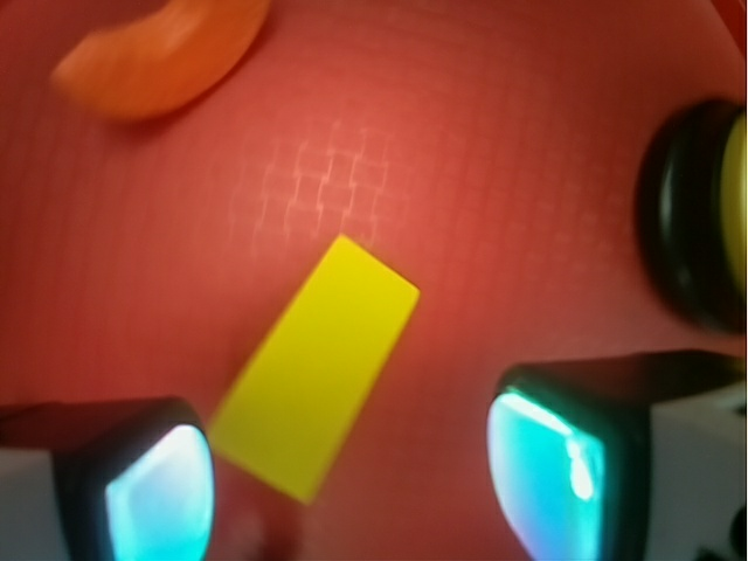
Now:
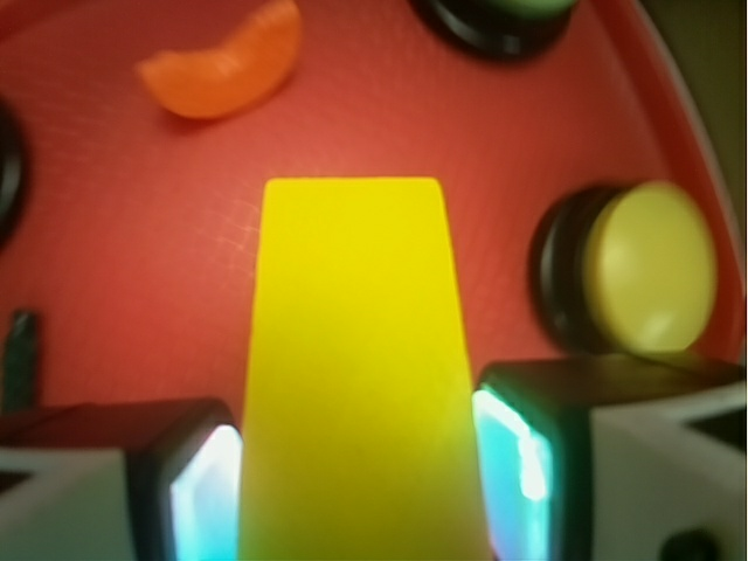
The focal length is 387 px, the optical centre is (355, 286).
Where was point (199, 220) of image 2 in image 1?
[191, 252]
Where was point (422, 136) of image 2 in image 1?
[468, 66]
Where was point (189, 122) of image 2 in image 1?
[147, 121]
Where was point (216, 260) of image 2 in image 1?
[225, 299]
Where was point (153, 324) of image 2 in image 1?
[168, 393]
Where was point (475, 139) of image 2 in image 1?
[542, 56]
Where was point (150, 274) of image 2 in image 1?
[148, 334]
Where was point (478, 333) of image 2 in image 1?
[579, 323]
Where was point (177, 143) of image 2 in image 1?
[137, 154]
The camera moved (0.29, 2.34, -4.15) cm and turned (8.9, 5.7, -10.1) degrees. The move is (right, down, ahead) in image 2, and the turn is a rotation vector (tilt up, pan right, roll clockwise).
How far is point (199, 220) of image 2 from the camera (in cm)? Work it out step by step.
Match in image 1: (191, 252)
Lens distortion: small
Corrected for the turn = (191, 252) rotated by (-8.9, -5.7, 10.1) degrees = (149, 279)
Shift in y = 279 − 220 = 59 px
Pixels from centre = 279 − 286 = -7 px
Depth = (focal length × move down − pixels from centre × move ahead) ÷ shift = (387 × 2.34 − (-7) × (-4.15)) ÷ 59 = (905.58 − 29.05) ÷ 59 = 876.53 ÷ 59 = 14.9 cm
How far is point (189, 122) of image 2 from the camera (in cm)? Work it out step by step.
Match in image 1: (147, 121)
Lens distortion: too large to triangulate
Depth ≈ 14.9 cm
